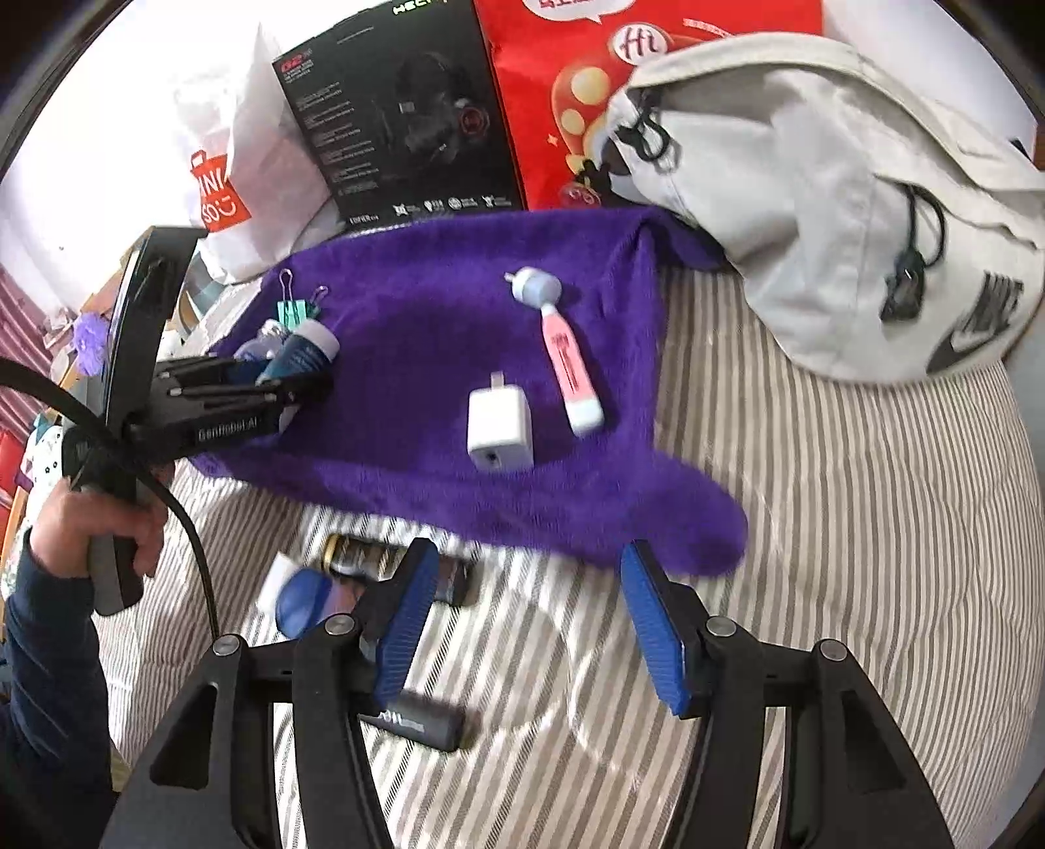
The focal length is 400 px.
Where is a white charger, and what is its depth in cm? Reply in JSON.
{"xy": [498, 411], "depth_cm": 17.3}
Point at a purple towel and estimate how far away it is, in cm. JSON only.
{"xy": [422, 311], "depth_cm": 26.0}
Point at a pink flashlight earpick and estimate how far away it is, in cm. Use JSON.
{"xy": [535, 287], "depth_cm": 22.3}
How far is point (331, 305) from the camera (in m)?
0.29
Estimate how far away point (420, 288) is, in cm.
27.5
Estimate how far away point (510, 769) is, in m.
0.12
